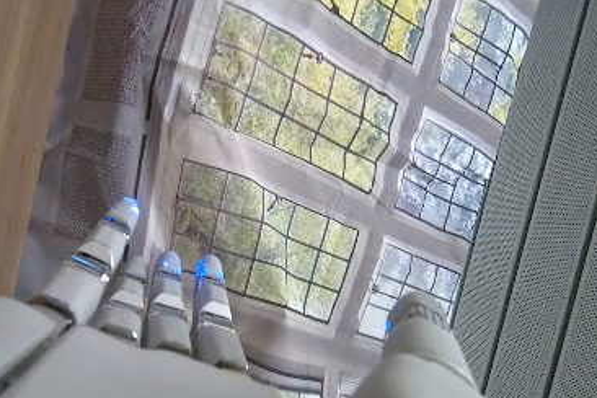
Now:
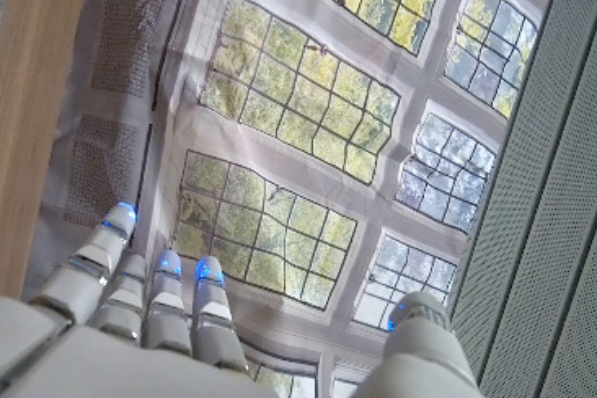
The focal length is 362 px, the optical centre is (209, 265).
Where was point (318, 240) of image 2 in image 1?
[320, 250]
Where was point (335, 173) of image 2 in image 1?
[334, 181]
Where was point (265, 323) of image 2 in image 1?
[267, 338]
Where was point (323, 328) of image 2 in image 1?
[327, 342]
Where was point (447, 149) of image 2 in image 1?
[445, 156]
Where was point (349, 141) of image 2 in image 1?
[348, 148]
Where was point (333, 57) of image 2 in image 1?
[329, 65]
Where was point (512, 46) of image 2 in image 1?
[505, 53]
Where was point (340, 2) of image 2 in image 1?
[334, 10]
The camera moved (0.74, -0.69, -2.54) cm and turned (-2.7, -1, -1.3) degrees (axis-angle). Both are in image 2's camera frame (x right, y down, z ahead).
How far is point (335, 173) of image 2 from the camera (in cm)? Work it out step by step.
Same point in image 1: (334, 181)
Lens distortion: small, but non-square pixels can throw off triangulation
Depth ≈ 63.1 cm
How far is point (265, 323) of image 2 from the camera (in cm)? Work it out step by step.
Same point in image 1: (267, 338)
Lens distortion: small
Corrected for the turn = (267, 338) rotated by (2.7, 1, 1.3) degrees = (272, 322)
Shift in x = 272 - 265 = 7 px, too small to triangulate
Depth ≈ 60.2 cm
